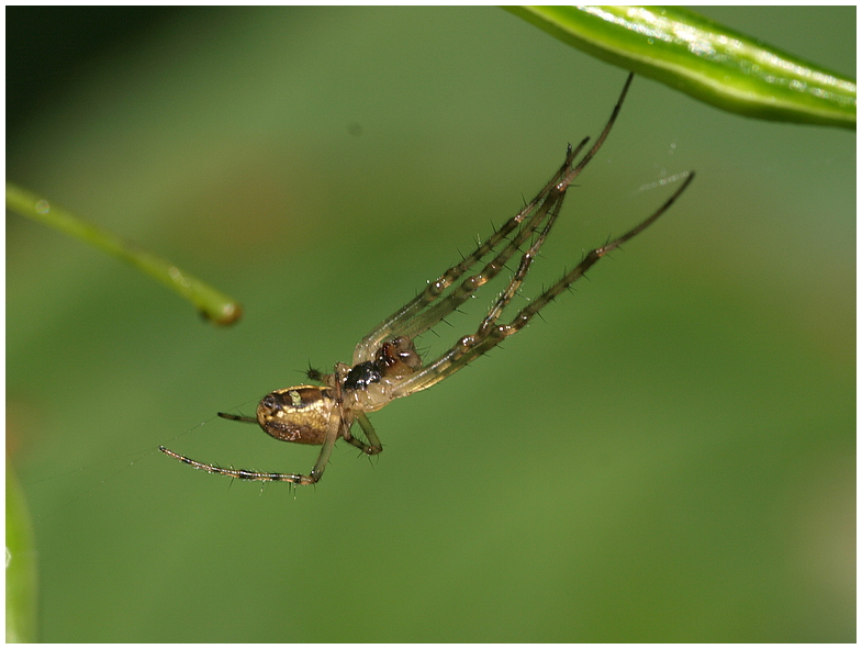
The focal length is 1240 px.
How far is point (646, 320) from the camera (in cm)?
5.5
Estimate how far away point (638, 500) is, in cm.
5.0
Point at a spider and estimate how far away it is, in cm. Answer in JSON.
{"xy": [418, 315], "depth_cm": 4.5}
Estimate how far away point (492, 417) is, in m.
0.053
